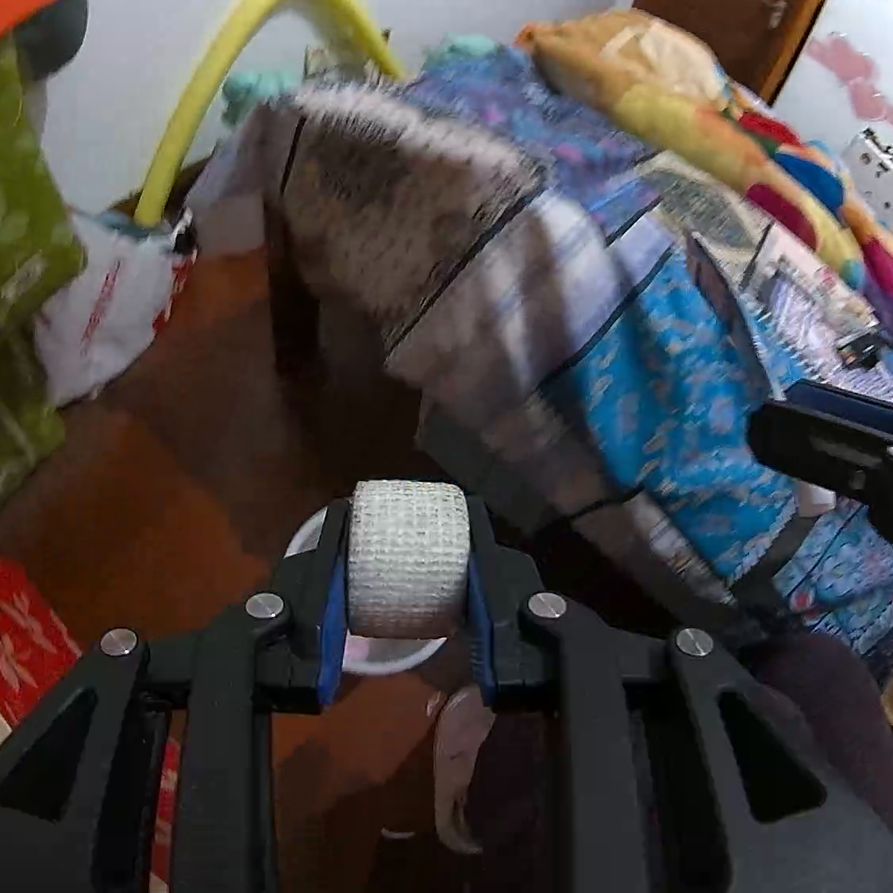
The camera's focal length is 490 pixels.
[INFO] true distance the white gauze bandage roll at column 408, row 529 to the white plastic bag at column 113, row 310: 76 centimeters
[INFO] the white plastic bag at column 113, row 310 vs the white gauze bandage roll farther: the white plastic bag
